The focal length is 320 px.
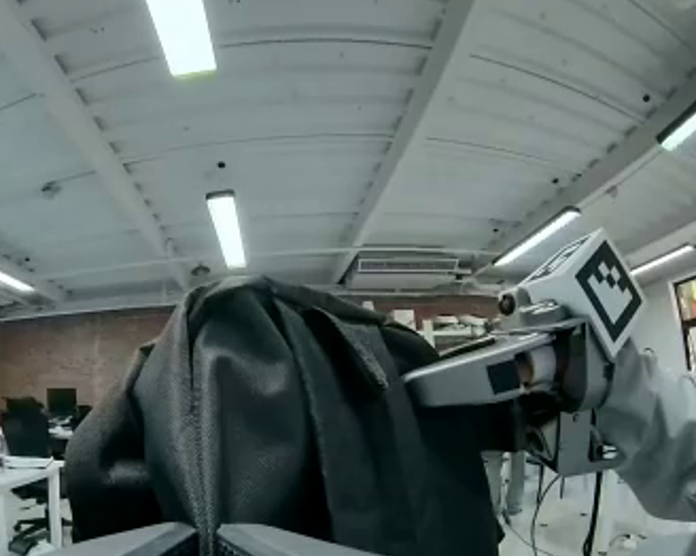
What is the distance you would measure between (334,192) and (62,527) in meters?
3.59

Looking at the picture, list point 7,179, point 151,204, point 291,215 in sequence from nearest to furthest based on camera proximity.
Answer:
point 7,179, point 151,204, point 291,215

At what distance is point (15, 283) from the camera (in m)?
2.10

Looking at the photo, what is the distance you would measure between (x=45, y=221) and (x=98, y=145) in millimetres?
1241

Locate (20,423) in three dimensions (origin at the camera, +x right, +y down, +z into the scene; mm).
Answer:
(-2324, 972, 1312)

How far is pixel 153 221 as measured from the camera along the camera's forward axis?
2520 mm

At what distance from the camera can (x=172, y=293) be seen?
11.961ft

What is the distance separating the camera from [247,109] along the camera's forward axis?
1.83 m

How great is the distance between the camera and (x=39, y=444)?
1.49m

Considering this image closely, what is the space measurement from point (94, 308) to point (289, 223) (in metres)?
2.77

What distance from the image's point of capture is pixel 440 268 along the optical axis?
4.00 m

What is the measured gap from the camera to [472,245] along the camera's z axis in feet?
13.74

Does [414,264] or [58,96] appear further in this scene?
[414,264]

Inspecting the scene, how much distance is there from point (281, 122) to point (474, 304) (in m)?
3.66

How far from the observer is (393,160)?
7.839 feet

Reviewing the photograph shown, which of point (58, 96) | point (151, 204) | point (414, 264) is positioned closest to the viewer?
point (58, 96)

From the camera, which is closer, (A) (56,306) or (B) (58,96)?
(B) (58,96)

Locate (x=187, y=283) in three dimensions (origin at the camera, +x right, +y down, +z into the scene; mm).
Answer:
(-1900, -5, 3600)

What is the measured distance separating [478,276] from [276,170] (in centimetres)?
322.0

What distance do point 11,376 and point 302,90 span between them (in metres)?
4.85

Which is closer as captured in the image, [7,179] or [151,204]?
[7,179]

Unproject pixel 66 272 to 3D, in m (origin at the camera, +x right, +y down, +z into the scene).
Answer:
(-3.083, -0.258, 2.730)

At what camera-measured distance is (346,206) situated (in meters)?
3.08
